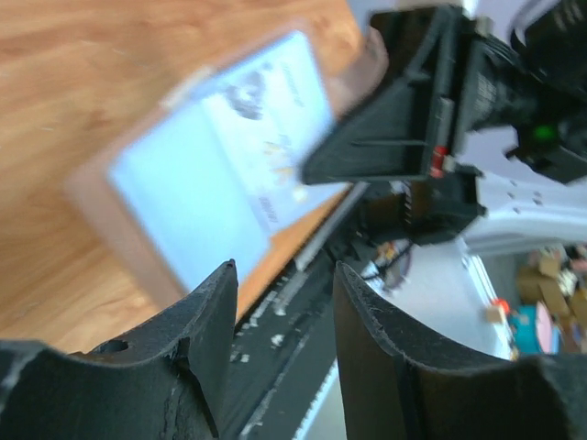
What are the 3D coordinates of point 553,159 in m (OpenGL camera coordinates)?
(0.200, 0.047, -0.305)

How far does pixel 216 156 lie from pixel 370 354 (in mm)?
139

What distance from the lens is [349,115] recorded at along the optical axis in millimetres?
232

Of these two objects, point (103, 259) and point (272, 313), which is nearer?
point (103, 259)

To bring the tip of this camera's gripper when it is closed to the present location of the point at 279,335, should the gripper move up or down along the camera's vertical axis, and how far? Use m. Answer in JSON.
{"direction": "down", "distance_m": 0.095}

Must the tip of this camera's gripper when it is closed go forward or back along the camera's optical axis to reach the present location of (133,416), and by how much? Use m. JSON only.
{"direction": "back", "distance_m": 0.098}

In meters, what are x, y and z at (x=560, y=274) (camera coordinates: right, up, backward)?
(2.683, -0.549, -3.963)

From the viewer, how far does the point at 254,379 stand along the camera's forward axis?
1.178 ft

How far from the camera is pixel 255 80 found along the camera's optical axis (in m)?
0.195

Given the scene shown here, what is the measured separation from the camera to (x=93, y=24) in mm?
311

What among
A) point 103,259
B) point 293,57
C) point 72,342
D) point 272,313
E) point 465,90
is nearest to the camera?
point 293,57

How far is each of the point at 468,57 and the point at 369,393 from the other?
215mm

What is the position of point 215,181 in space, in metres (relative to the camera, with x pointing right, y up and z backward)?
(-0.038, 0.019, -0.194)

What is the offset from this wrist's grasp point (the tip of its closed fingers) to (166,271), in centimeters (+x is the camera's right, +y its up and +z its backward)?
(-5.2, -0.4, -2.1)

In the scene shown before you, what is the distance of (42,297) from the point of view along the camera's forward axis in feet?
0.817

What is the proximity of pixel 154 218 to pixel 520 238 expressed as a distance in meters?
0.750

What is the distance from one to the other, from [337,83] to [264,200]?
0.277ft

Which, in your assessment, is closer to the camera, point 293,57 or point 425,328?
point 425,328

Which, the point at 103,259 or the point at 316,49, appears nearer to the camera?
the point at 103,259

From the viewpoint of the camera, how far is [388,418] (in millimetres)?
67

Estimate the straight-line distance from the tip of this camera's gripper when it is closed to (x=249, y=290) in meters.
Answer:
0.236

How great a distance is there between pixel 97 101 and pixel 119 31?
0.233ft

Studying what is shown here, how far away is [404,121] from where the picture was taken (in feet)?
0.807

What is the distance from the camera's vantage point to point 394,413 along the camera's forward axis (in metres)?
0.063

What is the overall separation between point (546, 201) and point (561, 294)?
4.069 meters

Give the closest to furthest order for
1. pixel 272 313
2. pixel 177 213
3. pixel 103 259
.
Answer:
pixel 177 213
pixel 103 259
pixel 272 313

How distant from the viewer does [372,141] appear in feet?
0.784
